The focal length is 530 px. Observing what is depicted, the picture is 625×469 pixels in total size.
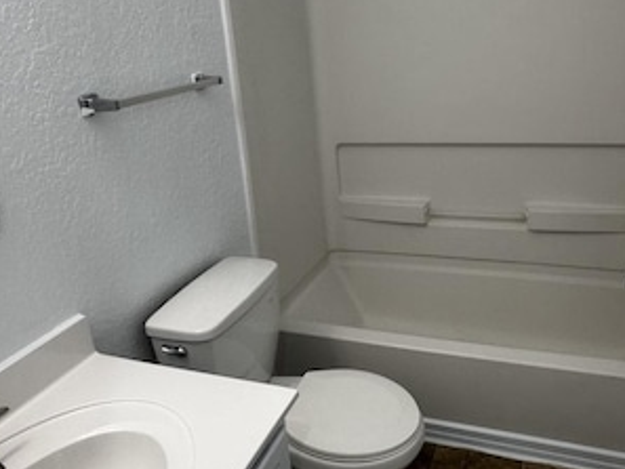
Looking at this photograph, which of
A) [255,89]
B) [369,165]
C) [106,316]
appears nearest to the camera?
[106,316]

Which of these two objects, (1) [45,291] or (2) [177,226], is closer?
(1) [45,291]

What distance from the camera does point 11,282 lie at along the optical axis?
3.49 ft

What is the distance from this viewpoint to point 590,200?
6.77ft

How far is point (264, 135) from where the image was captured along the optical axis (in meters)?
1.91

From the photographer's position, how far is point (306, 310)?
2.21m

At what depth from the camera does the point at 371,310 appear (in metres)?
2.53

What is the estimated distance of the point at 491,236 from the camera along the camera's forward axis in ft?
7.42

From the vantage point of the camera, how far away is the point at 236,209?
1.76 meters

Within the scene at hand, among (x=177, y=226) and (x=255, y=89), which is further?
(x=255, y=89)

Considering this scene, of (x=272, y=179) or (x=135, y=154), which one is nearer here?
(x=135, y=154)

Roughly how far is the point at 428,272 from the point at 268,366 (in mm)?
1078

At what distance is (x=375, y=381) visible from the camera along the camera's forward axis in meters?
1.61

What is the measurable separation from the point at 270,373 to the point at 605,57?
162 cm

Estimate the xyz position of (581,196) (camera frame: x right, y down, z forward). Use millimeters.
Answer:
(1099, -159, 2073)

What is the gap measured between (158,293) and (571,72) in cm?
165

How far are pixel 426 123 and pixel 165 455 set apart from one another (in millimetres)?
1692

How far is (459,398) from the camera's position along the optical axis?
5.97 feet

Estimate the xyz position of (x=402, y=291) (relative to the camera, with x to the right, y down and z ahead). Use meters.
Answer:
(0.43, 0.26, 2.47)

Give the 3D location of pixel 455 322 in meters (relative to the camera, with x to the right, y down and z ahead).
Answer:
(0.66, 0.39, 2.40)

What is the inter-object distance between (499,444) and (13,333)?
153 centimetres

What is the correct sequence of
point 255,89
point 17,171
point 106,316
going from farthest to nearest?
point 255,89 > point 106,316 > point 17,171

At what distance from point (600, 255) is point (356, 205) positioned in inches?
41.6
